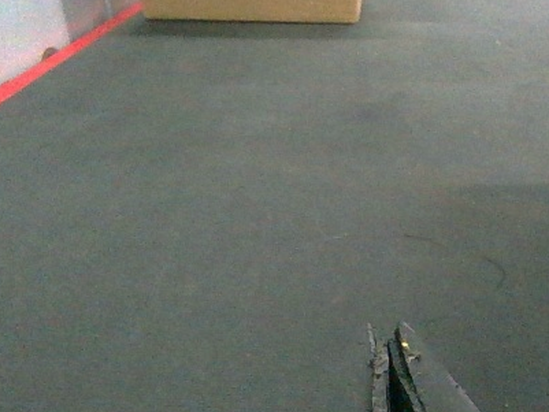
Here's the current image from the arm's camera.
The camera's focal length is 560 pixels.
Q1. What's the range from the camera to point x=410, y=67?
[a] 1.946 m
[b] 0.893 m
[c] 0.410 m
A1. b

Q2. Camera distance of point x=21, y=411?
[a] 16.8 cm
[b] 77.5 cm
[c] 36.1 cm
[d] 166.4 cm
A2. c

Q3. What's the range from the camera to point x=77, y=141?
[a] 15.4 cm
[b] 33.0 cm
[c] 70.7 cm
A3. c

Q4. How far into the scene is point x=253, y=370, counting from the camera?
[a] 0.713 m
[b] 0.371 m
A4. b

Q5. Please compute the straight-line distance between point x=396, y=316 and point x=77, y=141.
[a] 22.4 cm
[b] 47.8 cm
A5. b

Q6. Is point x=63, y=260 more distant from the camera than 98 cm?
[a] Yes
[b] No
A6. b

